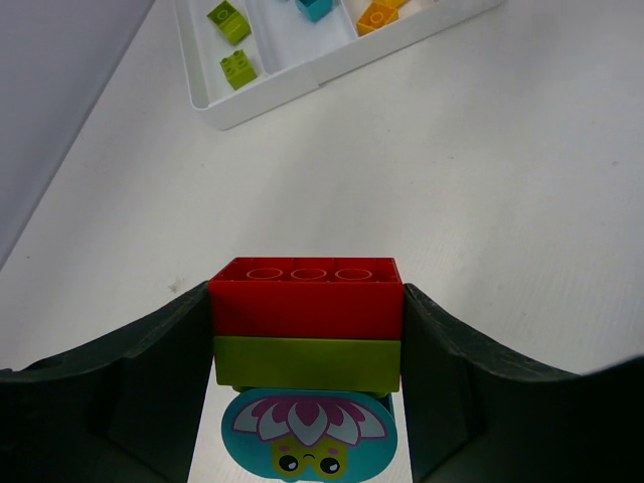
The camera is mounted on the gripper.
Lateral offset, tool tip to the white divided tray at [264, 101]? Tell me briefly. From here, 5.5 cm to the left.
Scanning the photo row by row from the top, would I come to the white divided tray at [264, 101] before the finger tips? Yes.
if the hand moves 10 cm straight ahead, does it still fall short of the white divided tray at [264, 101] yes
